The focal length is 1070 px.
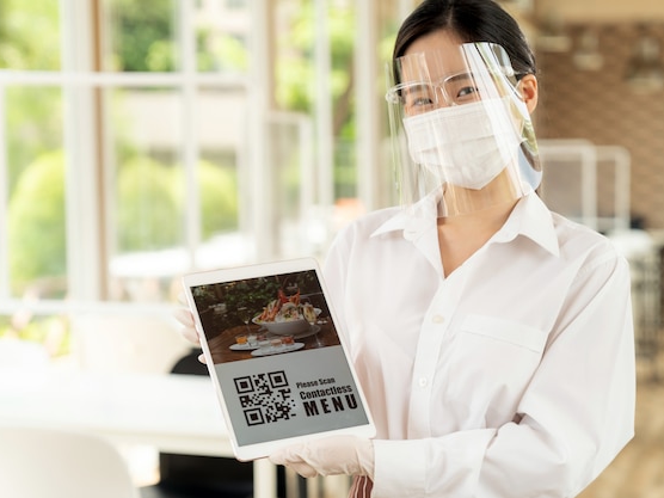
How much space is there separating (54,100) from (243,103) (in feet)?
3.10

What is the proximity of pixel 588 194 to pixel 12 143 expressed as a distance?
4916 mm

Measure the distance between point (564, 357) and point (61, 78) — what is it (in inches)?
94.8

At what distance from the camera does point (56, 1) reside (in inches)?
185

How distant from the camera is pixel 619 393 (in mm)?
1221

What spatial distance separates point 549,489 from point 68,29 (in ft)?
13.3

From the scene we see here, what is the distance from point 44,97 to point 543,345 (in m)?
3.78

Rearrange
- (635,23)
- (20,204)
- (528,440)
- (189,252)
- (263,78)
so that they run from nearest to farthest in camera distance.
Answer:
1. (528,440)
2. (189,252)
3. (20,204)
4. (263,78)
5. (635,23)

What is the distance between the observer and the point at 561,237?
1.28 metres

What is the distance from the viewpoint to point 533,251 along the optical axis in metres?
1.27

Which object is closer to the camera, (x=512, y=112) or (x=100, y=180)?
(x=512, y=112)

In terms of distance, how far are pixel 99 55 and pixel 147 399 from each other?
271cm

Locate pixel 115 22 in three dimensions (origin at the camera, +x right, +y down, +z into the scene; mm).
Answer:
(-1002, -1049, 4958)

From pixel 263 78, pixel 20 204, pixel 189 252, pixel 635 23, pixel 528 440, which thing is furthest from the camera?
pixel 635 23

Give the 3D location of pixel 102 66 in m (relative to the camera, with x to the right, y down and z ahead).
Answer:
(-1.05, -0.83, 4.89)

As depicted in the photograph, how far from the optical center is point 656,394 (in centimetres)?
593

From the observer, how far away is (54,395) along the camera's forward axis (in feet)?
8.49

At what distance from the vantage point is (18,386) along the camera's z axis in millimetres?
2681

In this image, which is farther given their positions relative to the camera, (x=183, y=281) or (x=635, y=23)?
(x=635, y=23)

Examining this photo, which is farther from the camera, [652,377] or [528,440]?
[652,377]

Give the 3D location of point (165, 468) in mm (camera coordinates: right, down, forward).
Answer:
(-411, 542, 2648)

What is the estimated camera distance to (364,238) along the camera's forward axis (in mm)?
1393

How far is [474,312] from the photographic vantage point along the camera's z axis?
1260 millimetres
